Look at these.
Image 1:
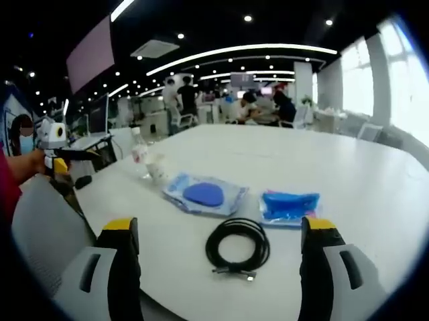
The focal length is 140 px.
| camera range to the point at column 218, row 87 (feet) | 11.9 |
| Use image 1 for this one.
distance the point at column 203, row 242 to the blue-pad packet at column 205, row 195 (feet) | 0.4 |
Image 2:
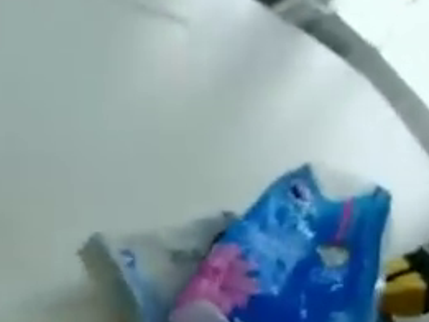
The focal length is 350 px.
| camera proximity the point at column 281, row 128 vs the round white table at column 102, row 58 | round white table at column 102, row 58 |
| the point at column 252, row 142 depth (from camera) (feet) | 1.1 |
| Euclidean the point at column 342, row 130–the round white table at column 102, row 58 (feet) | 1.4 |
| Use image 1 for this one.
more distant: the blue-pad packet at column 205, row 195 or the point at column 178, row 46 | point at column 178, row 46 |
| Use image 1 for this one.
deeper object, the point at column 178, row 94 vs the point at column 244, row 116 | point at column 178, row 94 |
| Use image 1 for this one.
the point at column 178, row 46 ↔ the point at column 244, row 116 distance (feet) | 8.0 |
